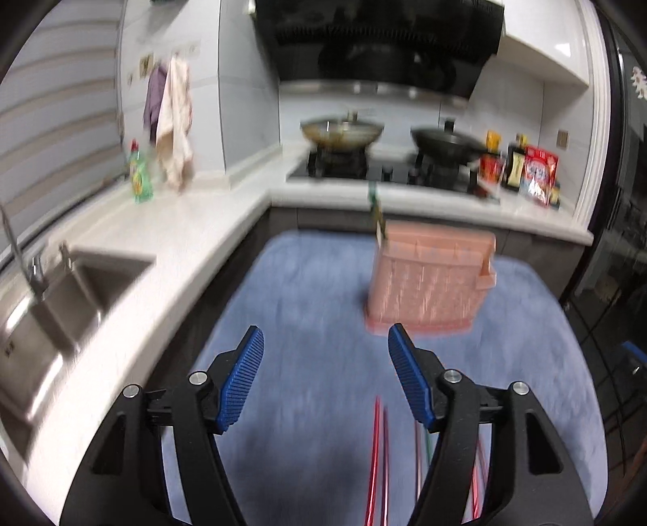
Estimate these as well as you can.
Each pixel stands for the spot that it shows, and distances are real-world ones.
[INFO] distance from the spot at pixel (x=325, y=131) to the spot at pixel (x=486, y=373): 78.7 centimetres
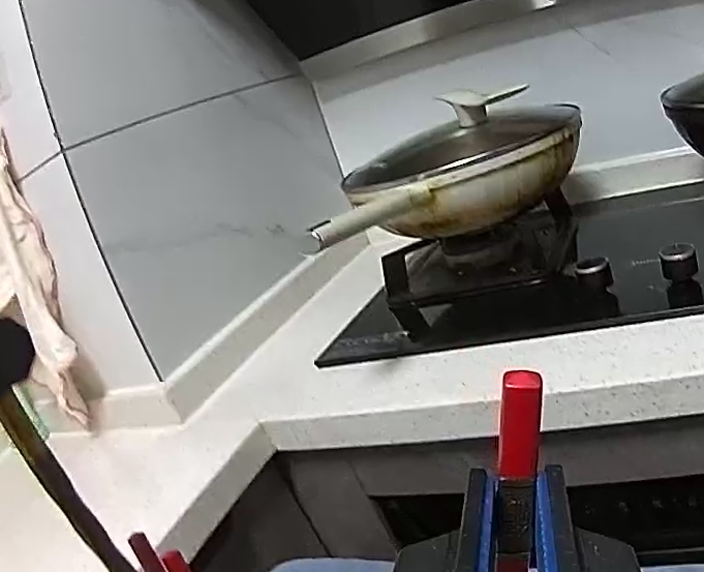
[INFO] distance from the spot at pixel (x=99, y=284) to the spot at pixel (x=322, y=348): 29.6 centimetres
